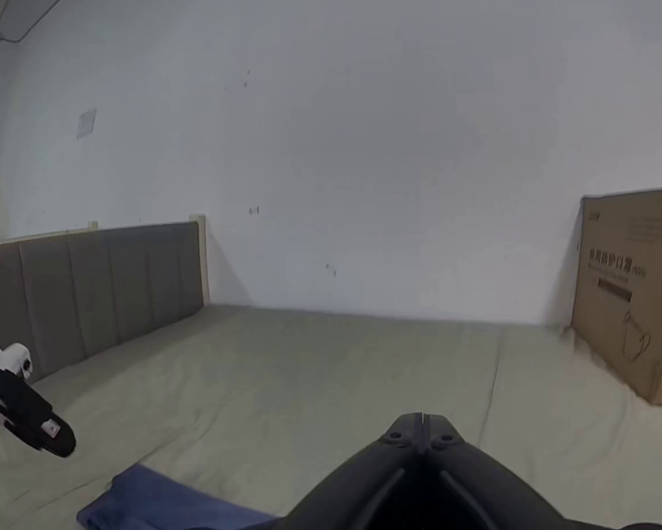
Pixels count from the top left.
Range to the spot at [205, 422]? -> Roughly 55.5 centimeters.
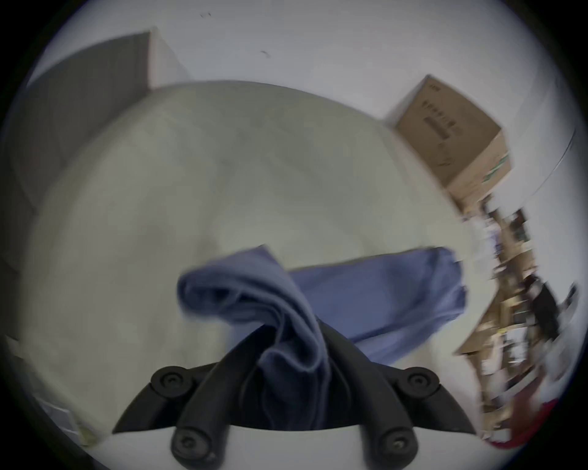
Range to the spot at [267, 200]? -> Roughly 25.9 centimeters.
